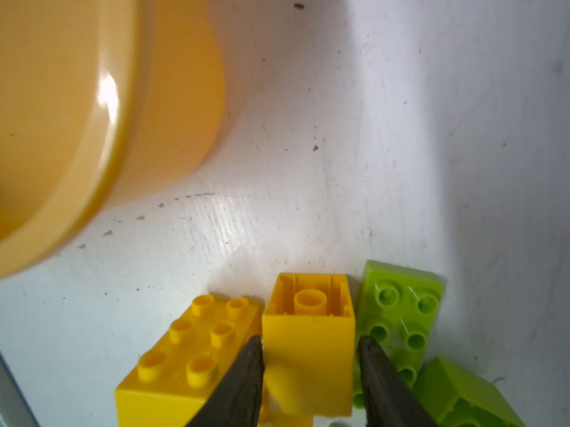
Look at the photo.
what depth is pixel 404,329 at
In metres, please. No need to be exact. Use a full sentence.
In camera coordinates, pixel 404,329 has a depth of 0.10 metres.

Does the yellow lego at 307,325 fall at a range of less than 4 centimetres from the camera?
No.

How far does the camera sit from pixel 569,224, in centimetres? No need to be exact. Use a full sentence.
The range from the camera to pixel 569,224 is 9 centimetres.

